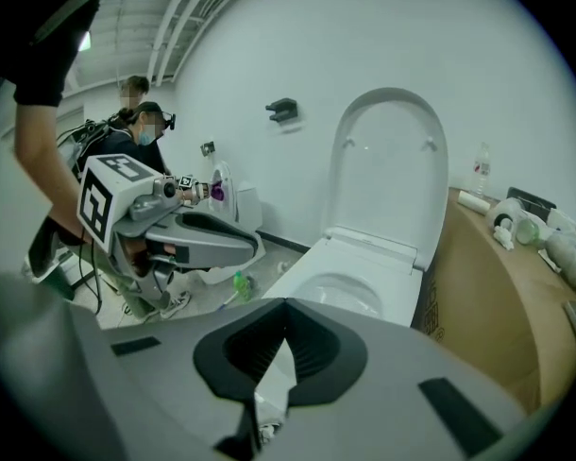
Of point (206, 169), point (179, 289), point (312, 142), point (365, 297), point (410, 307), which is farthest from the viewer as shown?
point (206, 169)

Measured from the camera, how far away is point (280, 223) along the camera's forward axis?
1200mm

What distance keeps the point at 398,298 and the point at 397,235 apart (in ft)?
0.668

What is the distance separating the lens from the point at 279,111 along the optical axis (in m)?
0.732

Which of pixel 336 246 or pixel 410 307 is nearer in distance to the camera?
pixel 410 307

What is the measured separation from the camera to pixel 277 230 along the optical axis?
127.5cm

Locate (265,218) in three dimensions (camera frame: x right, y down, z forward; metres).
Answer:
(-0.204, -0.109, 1.299)

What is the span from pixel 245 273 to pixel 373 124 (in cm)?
112.4

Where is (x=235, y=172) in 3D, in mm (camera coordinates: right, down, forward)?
(-507, -563, 1282)

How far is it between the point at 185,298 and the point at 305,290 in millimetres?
882

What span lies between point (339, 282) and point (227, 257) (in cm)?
44.7

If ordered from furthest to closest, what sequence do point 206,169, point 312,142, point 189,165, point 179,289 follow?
point 189,165 > point 206,169 > point 179,289 > point 312,142

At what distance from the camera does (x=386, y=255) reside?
39.8cm

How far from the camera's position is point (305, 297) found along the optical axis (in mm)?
450

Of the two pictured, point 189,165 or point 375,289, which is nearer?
point 375,289

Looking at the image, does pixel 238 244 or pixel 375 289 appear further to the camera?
pixel 375 289

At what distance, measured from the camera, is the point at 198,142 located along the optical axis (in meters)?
1.548

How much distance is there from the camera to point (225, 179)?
86.9cm

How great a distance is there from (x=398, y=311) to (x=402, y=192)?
33.1cm

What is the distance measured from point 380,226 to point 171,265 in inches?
20.78

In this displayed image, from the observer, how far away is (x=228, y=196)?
871 mm

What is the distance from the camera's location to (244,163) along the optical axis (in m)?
1.167

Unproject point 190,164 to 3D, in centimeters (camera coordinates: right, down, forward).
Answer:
(-158.7, -106.8, 193.9)
